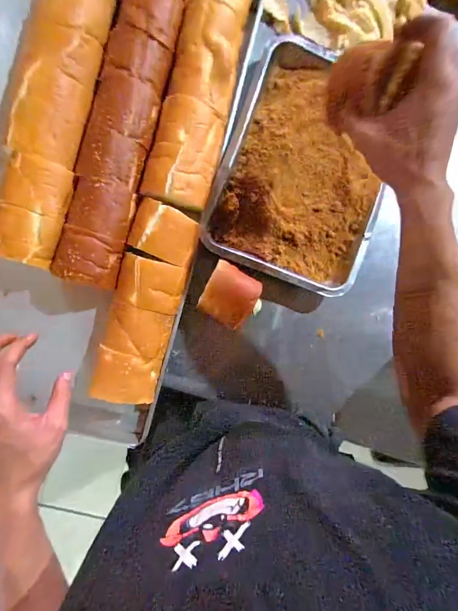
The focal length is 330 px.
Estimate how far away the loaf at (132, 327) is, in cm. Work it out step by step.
Endpoints: (154, 259), (113, 403)
Real span ≈ 21.3 cm
Span in the image = √((154 - 113)² + (403 - 259)²) = 150 px
Distance = focal length · real span / span in the image = 330 · 21.3 / 150 = 46.9 cm
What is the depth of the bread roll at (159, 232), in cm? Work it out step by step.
Endpoints: (134, 220), (195, 246)
Real span ≈ 9.4 cm
Span in the image = √((195 - 134)² + (246 - 220)²) = 66 px
Distance = focal length · real span / span in the image = 330 · 9.4 / 66 = 47.0 cm
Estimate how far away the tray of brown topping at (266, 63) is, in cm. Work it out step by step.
Endpoints: (333, 53), (251, 270)
Real span ≈ 36.4 cm
Span in the image = √((333 - 251)² + (270 - 53)²) = 232 px
Distance = focal length · real span / span in the image = 330 · 36.4 / 232 = 51.8 cm
